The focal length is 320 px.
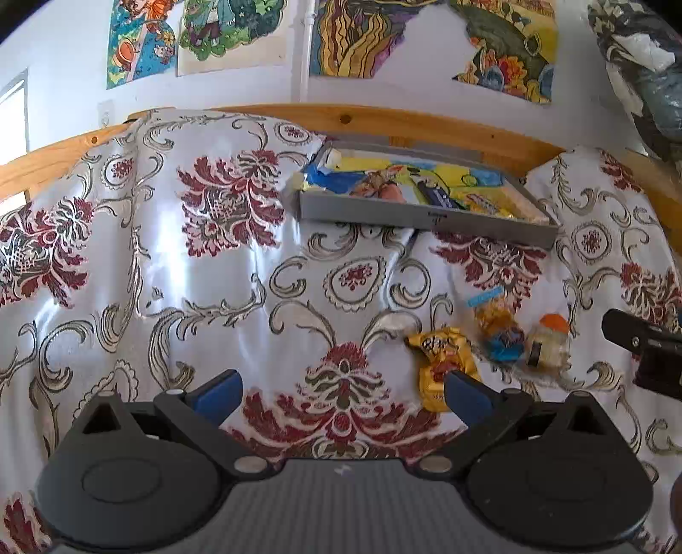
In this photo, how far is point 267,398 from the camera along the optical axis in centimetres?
23.4

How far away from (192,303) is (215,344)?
0.051 metres

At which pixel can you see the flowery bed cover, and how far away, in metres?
(239, 272), 0.315 metres

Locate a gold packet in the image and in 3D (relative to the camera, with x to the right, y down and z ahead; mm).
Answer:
(441,362), at (88, 61, 273)

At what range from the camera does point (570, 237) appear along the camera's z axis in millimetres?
380

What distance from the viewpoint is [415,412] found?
0.773 feet

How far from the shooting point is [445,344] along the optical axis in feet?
0.948

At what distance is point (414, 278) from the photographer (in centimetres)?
32.8

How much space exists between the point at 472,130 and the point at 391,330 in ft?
1.503

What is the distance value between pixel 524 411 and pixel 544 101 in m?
0.744

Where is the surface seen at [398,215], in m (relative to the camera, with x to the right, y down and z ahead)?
(0.066, -0.098, 0.371)

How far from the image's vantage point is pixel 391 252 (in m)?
0.342

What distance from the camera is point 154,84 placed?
52.4cm

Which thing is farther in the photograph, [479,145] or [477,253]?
[479,145]

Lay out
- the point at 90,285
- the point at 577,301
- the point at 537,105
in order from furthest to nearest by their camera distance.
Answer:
the point at 537,105 > the point at 577,301 > the point at 90,285

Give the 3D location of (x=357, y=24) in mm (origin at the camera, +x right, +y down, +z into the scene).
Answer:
(27, -546, 461)

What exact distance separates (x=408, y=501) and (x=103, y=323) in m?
0.302

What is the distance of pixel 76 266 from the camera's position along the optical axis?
9.69 inches
